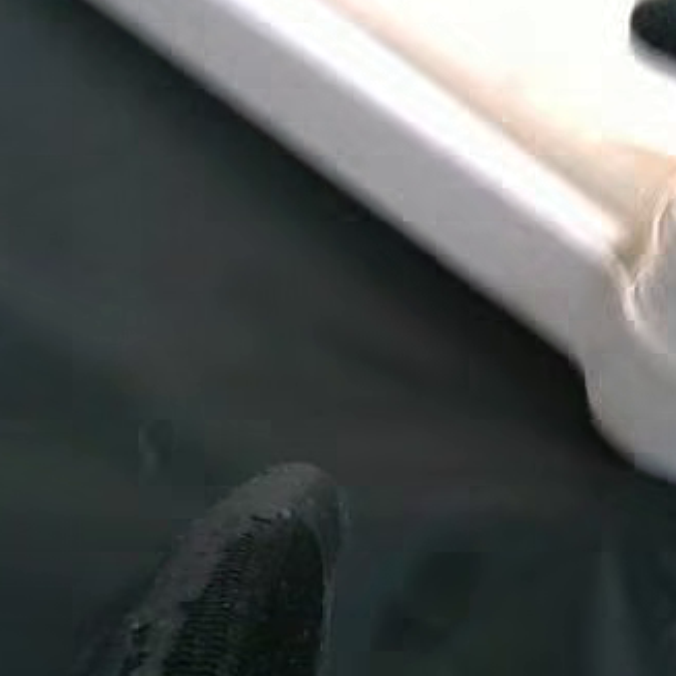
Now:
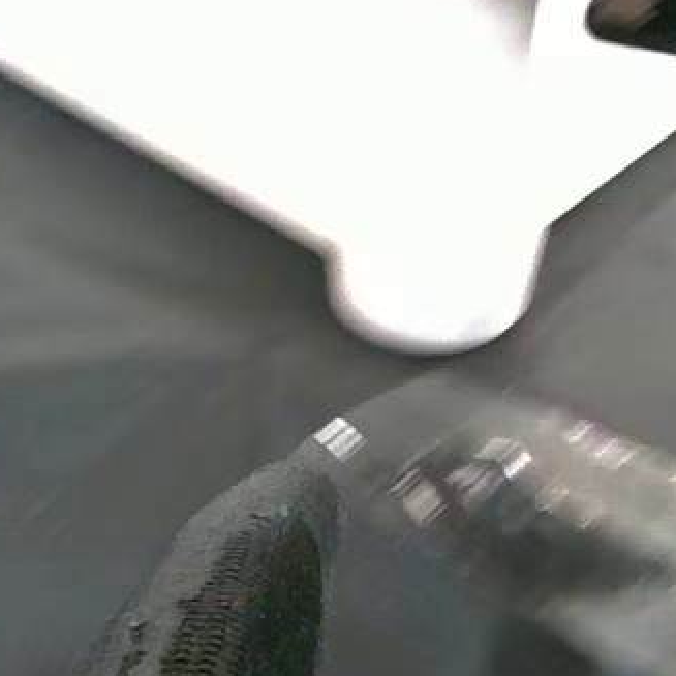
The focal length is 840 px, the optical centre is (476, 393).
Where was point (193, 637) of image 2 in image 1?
on the gripper
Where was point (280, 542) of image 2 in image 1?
on the gripper
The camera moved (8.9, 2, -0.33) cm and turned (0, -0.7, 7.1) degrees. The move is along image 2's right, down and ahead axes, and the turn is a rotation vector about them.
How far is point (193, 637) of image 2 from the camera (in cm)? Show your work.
Match in image 1: it moves with the camera, so can't triangulate
Depth by eye ≈ 6.8 cm
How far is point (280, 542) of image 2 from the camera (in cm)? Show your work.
Match in image 1: it moves with the camera, so can't triangulate
Depth by eye ≈ 8.1 cm
